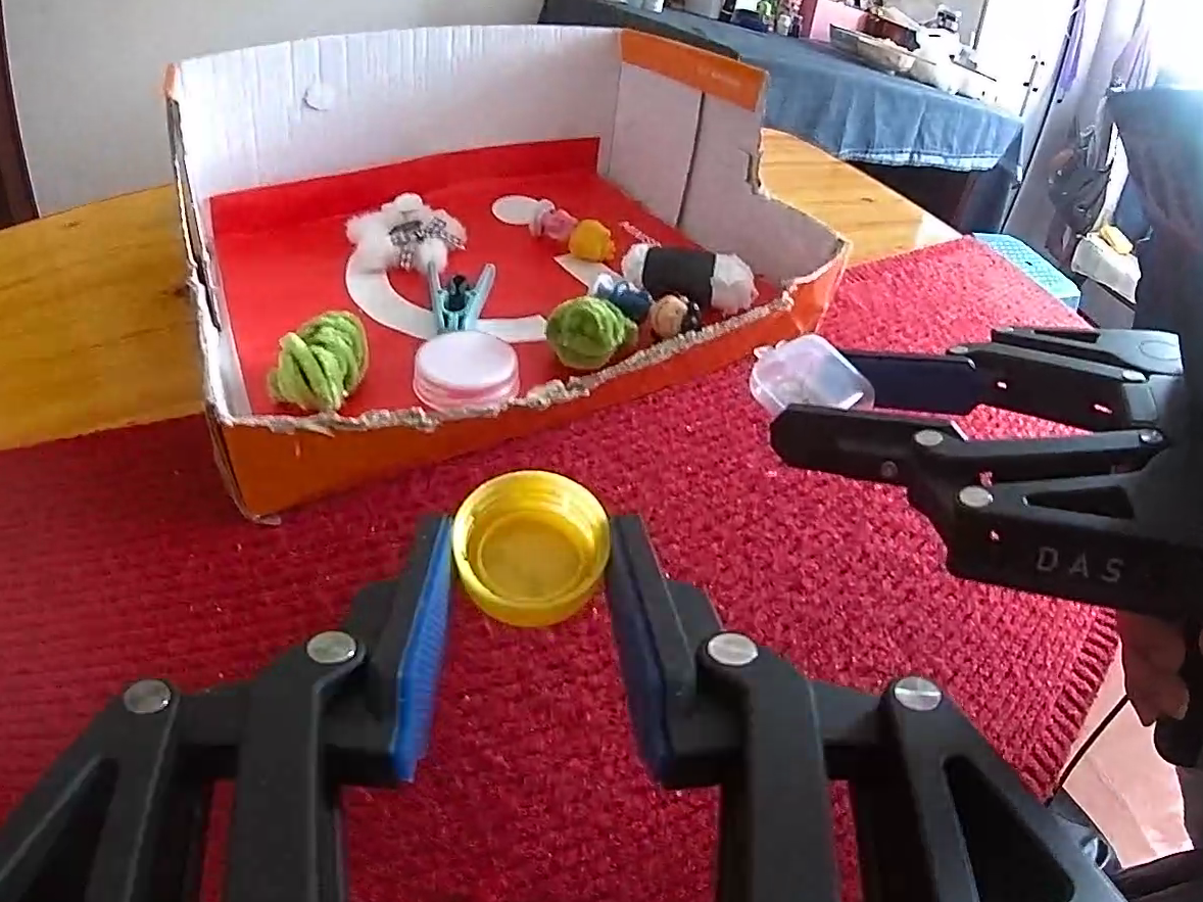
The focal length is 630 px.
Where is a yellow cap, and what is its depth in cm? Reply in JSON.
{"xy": [532, 560], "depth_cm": 12.3}
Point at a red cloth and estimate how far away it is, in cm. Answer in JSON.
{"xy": [19, 583], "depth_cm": 15.1}
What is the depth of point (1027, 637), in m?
0.166
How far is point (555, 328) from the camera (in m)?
0.245
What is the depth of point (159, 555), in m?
0.172
